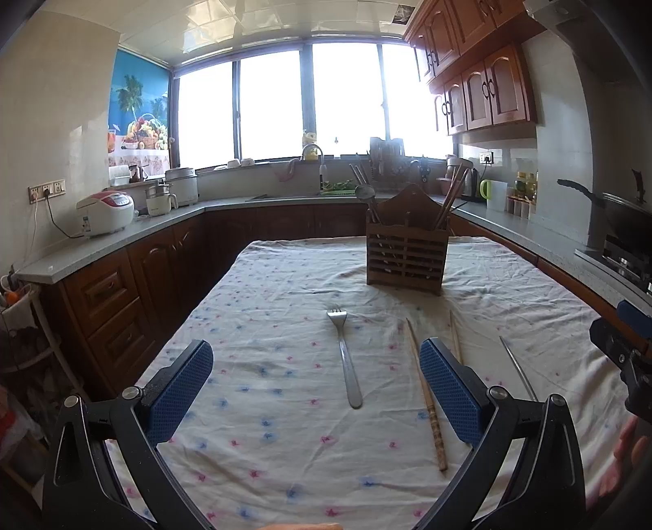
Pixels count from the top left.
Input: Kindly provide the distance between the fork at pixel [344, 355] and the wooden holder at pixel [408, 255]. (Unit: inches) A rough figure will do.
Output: 9 inches
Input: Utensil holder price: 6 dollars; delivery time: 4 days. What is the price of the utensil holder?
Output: The utensil holder costs 6 dollars.
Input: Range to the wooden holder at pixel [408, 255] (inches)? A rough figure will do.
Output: 16 inches
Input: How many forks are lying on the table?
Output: One fork
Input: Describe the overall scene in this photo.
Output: This is a kitchen with dark reddish-brown wooden cabinets, grey countertops and a bright window at the back. In the middle is a table covered with a white cloth with small pink and blue patterns, holding a fork, some thin sticks and a brown utensil holder. Black gripper jaws with blue pads reach in from the lower edge of the view.
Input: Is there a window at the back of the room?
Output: Yes, there is a wide window at the back of the room.
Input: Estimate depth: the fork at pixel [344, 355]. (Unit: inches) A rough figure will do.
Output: 11 inches
